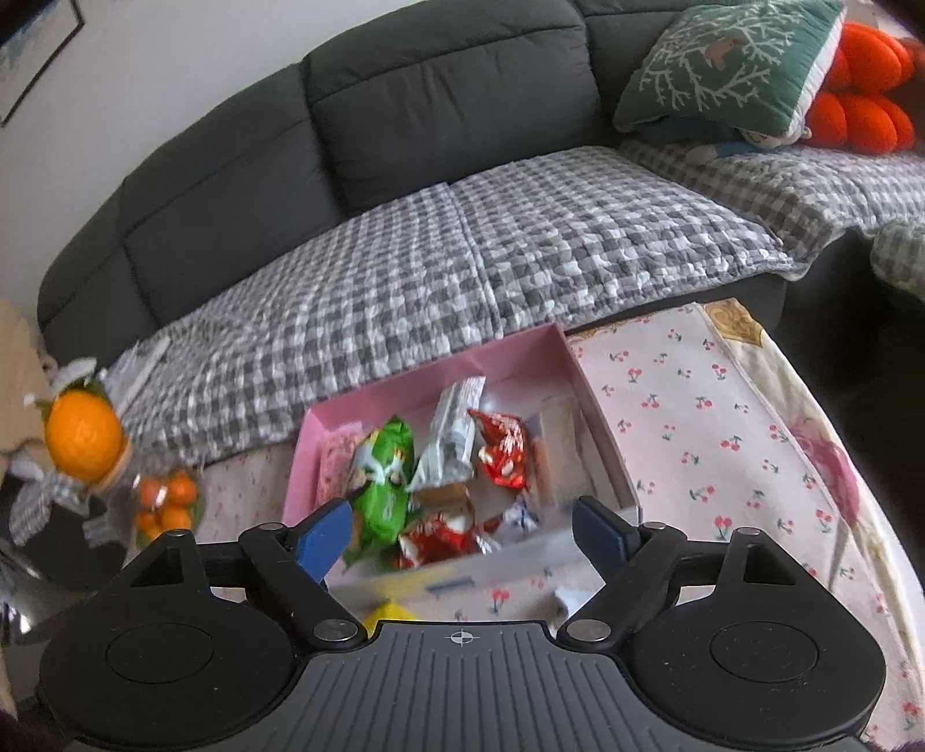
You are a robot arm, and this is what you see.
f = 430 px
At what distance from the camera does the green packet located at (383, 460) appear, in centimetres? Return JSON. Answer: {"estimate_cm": 31.1}
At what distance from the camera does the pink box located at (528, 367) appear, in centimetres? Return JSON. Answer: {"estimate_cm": 39.0}
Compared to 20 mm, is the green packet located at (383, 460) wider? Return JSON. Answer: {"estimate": true}
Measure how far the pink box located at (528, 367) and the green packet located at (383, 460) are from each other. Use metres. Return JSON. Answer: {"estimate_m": 0.160}
